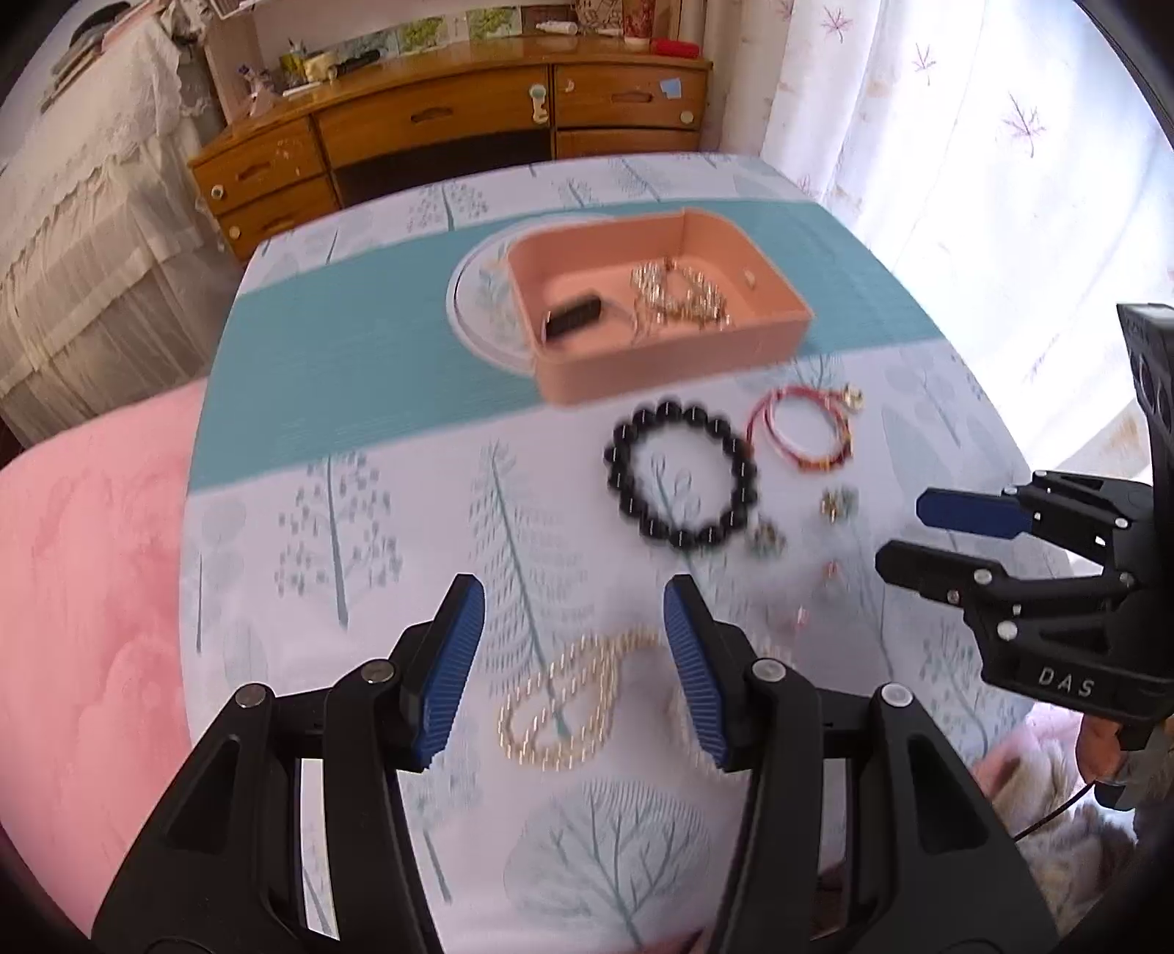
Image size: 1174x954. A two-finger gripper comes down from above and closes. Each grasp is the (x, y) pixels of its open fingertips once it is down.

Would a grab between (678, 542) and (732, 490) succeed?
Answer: No

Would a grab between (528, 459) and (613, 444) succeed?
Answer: No

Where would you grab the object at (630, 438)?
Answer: [[701, 476], [754, 437]]

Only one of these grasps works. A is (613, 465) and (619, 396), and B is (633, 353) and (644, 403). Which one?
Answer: B

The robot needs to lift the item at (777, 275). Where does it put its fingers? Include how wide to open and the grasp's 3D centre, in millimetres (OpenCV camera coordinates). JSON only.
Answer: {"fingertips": [[513, 348], [613, 321]], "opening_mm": 71, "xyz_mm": [-8, -86, 295]}

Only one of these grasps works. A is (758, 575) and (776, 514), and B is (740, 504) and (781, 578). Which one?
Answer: A

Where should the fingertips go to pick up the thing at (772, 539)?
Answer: [[756, 569], [770, 516]]

